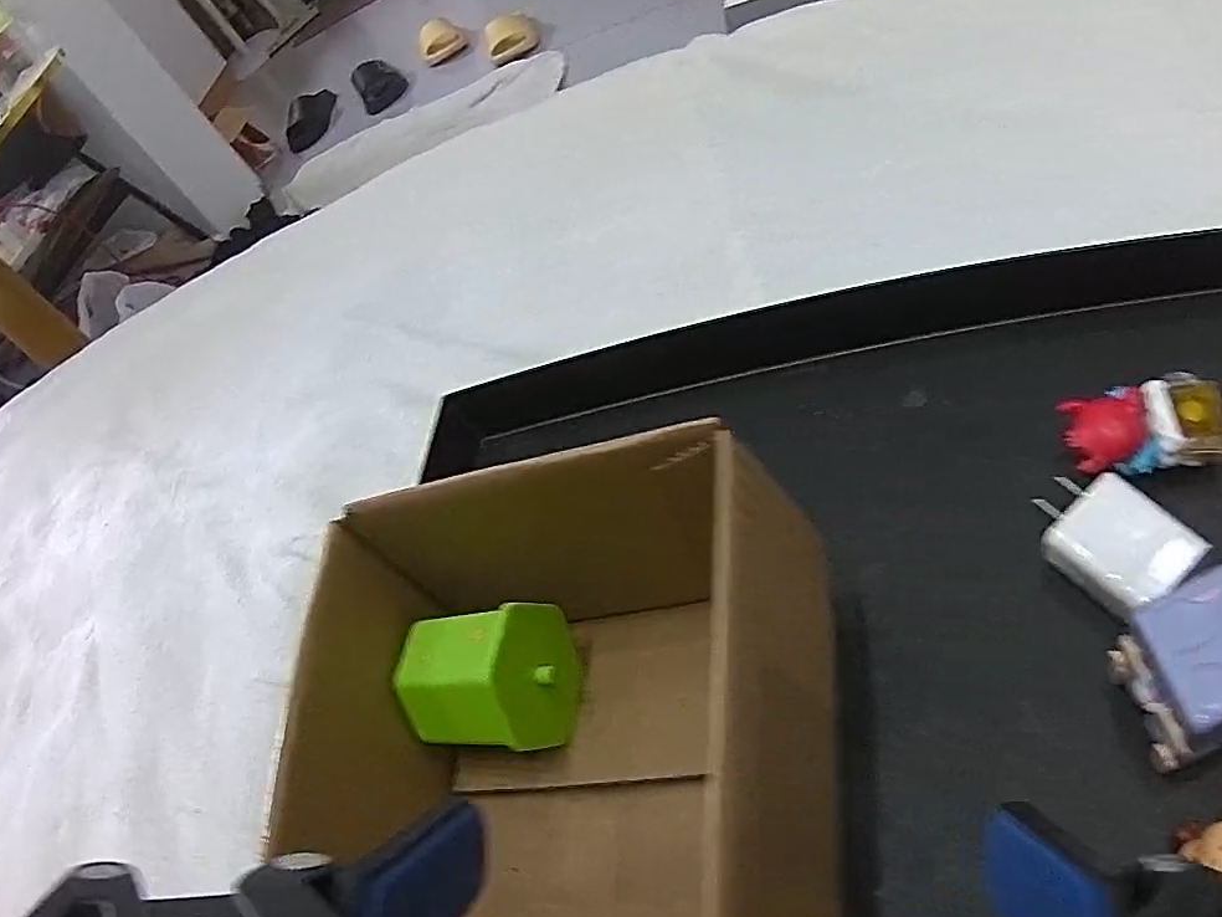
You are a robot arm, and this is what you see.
Q: Which image direction, right or left, takes a centred tool away from the black tray at pixel x=896, y=406?
Options: right | left
A: left
Q: Would the black tray at pixel x=896, y=406 have to move leftward in the picture to reach its centre?
Options: no | yes
A: yes
